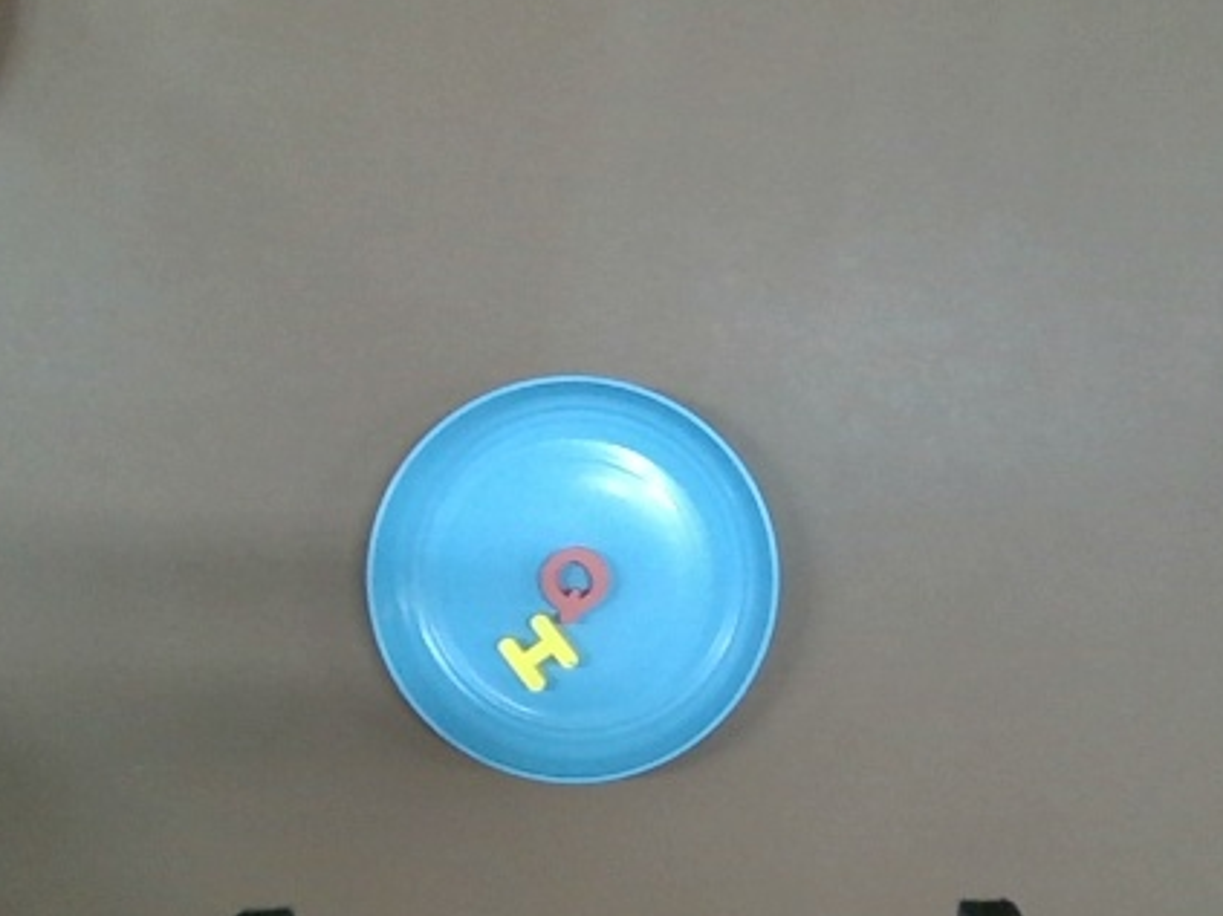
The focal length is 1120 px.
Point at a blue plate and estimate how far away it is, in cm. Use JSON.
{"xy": [573, 538], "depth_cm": 55.4}
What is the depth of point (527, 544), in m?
0.554
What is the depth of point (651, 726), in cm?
55.4
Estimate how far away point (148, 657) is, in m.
0.563
